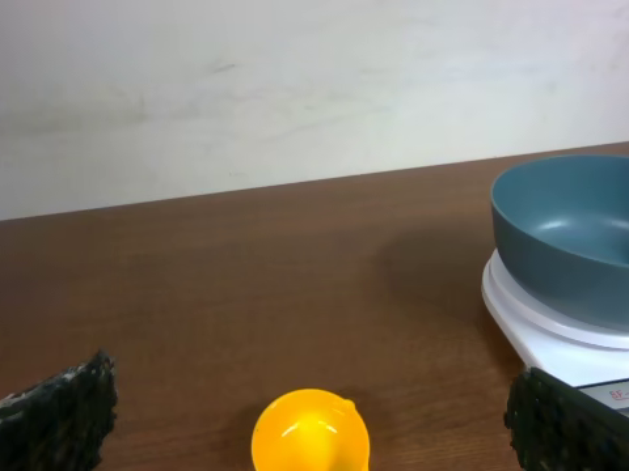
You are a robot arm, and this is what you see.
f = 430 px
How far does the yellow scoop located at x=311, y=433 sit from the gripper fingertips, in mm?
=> The gap is 177 millimeters.
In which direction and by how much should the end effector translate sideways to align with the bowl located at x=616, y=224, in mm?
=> From here, 250 millimeters to the right.
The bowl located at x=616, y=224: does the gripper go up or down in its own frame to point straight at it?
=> It's down.
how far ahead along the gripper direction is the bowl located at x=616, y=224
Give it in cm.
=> The bowl located at x=616, y=224: 25.4 centimeters.
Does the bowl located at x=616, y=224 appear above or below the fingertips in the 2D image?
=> In the 2D image, the bowl located at x=616, y=224 is above the fingertips.
